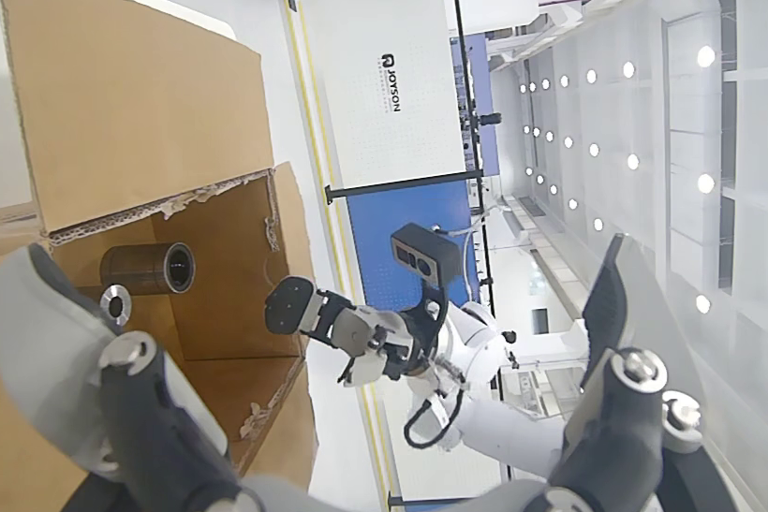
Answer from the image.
Operator: Does the sleeve surpass 3 centimetres in width? (yes/no)
Robot: yes
Operator: How far away from the viewer does the sleeve sit? Roughly is fine.
Robot: 43 centimetres
